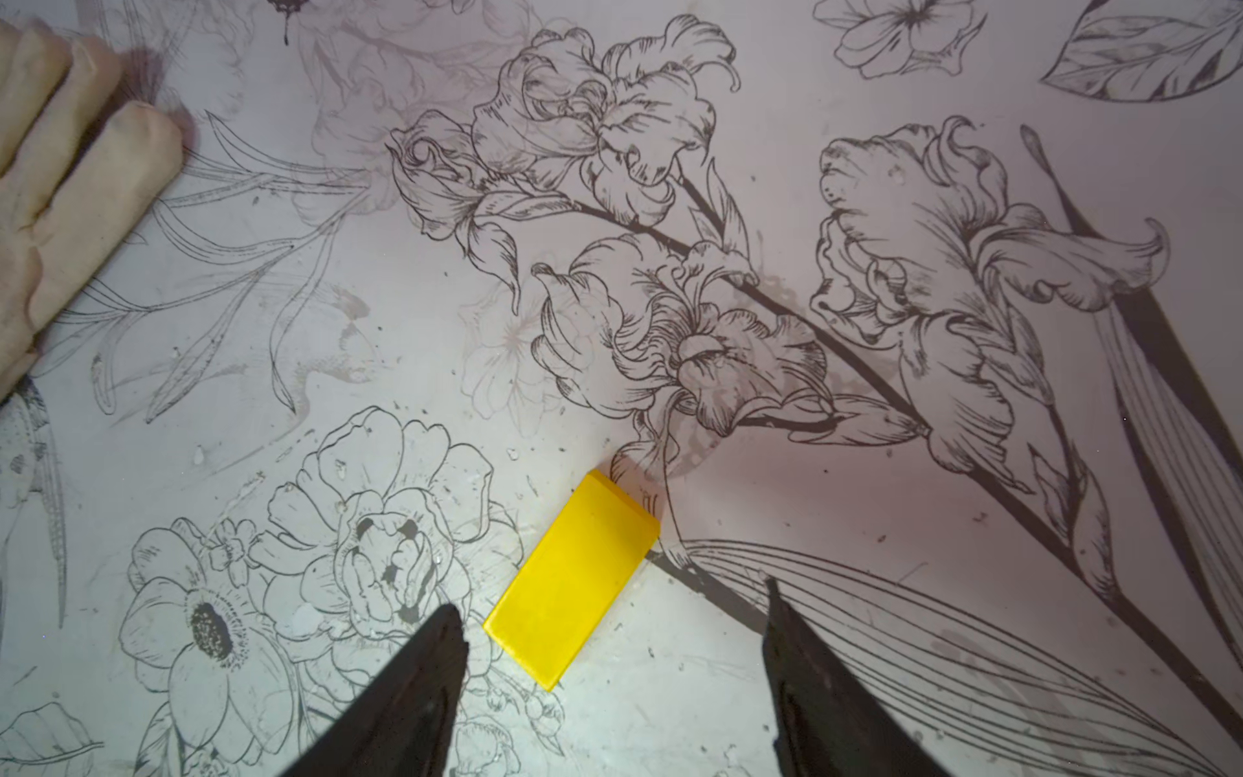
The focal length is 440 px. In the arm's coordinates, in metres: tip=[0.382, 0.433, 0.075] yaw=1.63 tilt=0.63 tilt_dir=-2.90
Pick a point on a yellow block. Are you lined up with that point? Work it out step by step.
Yellow block: pixel (571, 578)
Where the gripper would land if lowered vertically: (632, 574)
Offset right in the picture ≈ -0.020 m
Offset up in the picture ≈ -0.002 m
Picture right, in the arm's axes = (cos(yaw), sin(yaw)) = (cos(1.63), sin(1.63)) = (-0.059, 0.998)
Picture up, in the arm's axes = (-sin(yaw), cos(yaw)) = (-0.998, -0.059)
Move = offset right × picture right + offset up × picture up = -0.020 × (-0.059, 0.998) + (-0.002) × (-0.998, -0.059) = (0.003, -0.020) m
Goal = tip + move = (0.382, 0.433) + (0.003, -0.020) = (0.385, 0.413) m
Distance to move = √(0.003² + (-0.020)²) = 0.02022 m
Lined up (within 0.02 m)? 0.02022 ≥ 0.02, so no
